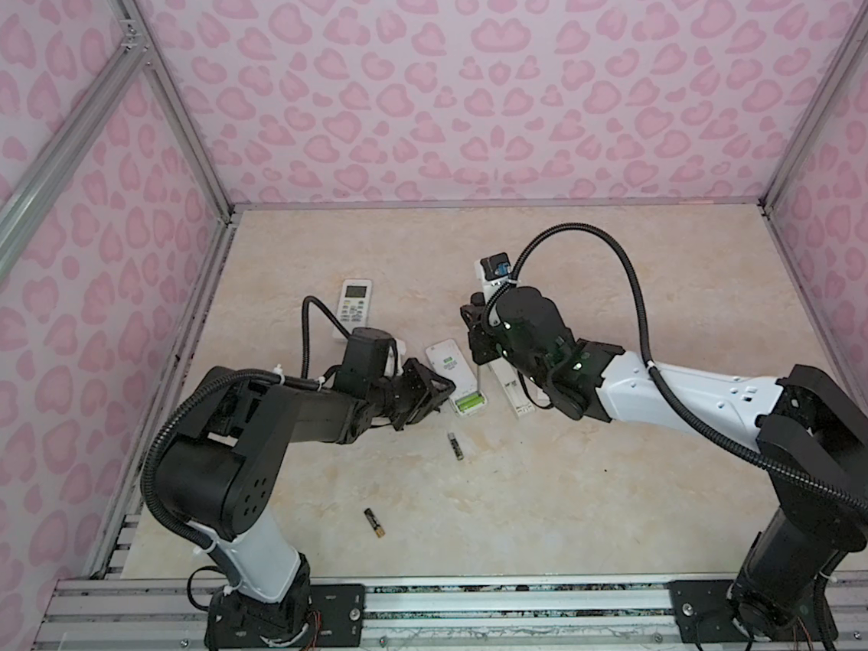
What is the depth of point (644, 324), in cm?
63.9
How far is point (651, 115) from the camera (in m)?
1.108
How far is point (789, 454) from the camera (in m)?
0.450
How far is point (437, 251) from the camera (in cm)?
115.0
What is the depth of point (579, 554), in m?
0.800
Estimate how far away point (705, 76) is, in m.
1.048
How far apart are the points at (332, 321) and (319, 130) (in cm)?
40.3
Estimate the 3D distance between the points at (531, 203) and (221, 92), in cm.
64.4
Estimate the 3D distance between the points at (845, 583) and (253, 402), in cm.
82.1
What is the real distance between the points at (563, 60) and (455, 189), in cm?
35.9
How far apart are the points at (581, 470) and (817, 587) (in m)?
0.337
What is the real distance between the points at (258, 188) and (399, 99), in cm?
39.3
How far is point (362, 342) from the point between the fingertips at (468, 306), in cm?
17.5
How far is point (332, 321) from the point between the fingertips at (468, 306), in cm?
23.1
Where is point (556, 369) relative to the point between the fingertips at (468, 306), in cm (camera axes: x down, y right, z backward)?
5.4, 10.1, 20.6
